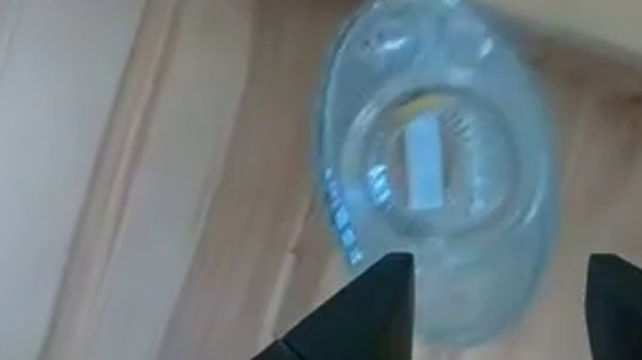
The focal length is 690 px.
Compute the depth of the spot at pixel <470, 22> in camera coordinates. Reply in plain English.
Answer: About 14.5cm.
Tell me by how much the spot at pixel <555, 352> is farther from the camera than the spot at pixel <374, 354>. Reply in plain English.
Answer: 11.8cm.
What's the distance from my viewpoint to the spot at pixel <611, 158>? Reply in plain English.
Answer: Maybe 18.6cm.
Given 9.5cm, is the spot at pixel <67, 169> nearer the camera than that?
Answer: no
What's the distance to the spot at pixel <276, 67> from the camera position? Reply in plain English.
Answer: Somewhere near 19.2cm.
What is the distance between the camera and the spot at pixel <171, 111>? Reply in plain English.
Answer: Maybe 19.5cm.
